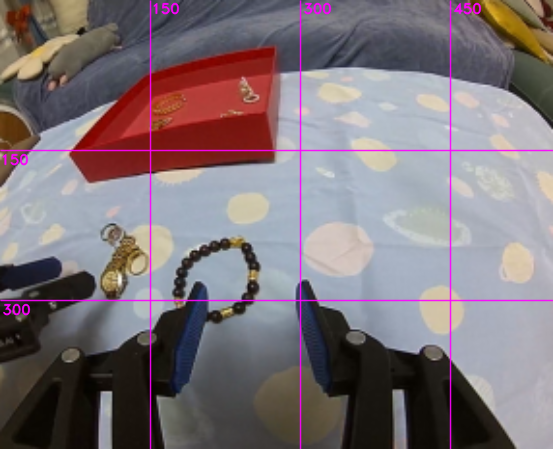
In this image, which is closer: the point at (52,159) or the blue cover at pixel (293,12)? That's the point at (52,159).
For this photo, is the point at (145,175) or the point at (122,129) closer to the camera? Looks like the point at (145,175).
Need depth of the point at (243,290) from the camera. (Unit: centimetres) I'd say 16.9cm.
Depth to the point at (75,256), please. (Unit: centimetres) I'd estimate 20.0cm.
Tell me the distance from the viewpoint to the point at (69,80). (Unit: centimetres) I'd estimate 81.3cm.
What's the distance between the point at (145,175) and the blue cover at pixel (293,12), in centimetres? About 96.8cm, straight-line.
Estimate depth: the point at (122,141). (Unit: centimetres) It's roughly 22.4cm from the lens.
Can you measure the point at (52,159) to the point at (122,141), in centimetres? Roughly 27.7cm.
